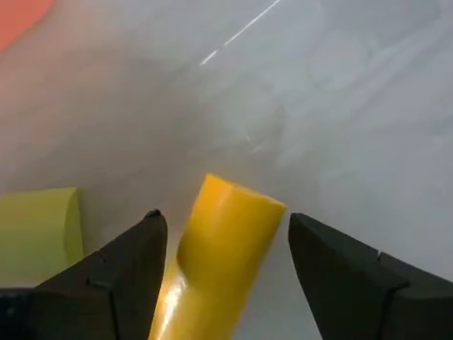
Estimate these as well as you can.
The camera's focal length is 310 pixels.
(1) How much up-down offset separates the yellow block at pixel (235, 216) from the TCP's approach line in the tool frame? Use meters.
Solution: up 0.005 m
